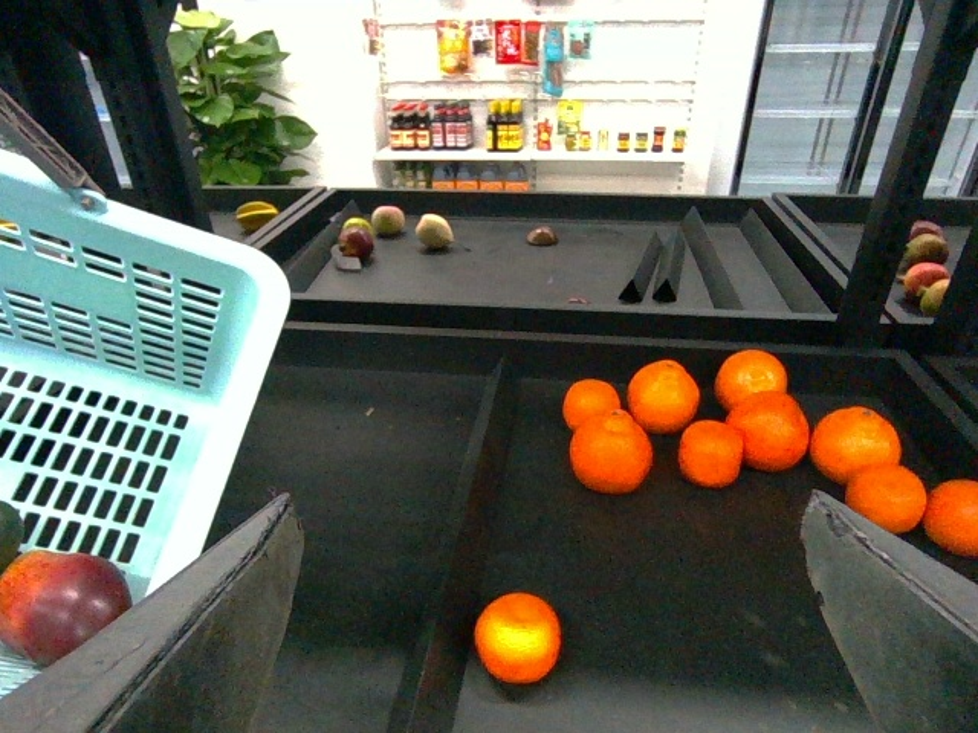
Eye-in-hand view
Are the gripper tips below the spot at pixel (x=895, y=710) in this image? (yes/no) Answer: no
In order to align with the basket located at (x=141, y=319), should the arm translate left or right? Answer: left
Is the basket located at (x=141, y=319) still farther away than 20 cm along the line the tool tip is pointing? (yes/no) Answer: yes
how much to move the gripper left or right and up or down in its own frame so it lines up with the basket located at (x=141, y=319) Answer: left by 25.7 cm and down by 11.2 cm
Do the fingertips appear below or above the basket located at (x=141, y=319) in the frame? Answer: below
